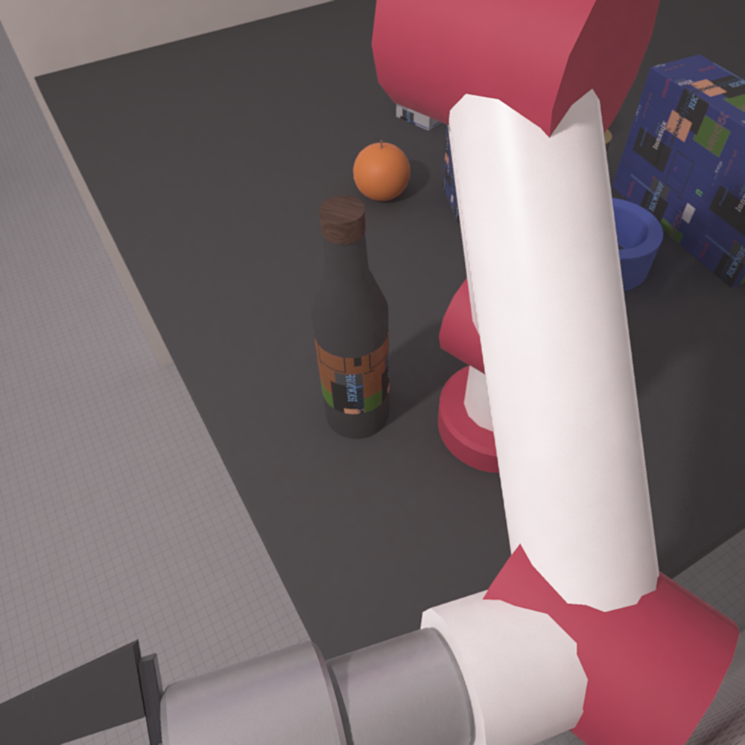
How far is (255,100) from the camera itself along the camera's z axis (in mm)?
961

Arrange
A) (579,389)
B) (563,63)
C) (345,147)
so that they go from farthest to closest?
1. (345,147)
2. (579,389)
3. (563,63)

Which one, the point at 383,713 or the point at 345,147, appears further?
the point at 345,147

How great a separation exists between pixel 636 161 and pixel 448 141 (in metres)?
0.23

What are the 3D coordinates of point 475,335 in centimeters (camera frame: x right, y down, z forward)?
(7.5, -2.7, 44.9)

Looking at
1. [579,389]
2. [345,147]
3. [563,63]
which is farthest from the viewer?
[345,147]

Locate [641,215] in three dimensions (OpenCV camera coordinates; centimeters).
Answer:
(29.8, -17.3, 68.4)

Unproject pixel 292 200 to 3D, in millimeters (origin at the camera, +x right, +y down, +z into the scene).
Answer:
(-103, -221, 797)

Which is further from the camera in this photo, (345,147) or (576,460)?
(345,147)

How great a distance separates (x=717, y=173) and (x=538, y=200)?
1.728ft

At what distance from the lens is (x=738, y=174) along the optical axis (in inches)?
24.48

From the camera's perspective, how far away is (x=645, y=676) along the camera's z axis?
0.23m

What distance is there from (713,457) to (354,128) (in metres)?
0.65

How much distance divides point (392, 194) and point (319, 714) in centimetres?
64.5

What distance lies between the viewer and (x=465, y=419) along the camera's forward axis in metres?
0.54

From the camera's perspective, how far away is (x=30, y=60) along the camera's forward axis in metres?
1.01

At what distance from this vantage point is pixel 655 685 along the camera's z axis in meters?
0.23

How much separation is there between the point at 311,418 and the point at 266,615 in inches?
30.52

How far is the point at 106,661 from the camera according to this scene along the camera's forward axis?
0.728ft

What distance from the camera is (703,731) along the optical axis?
0.30m

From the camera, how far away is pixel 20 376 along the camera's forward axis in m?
1.60

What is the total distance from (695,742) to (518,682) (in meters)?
0.12

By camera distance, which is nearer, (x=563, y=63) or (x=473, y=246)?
(x=563, y=63)
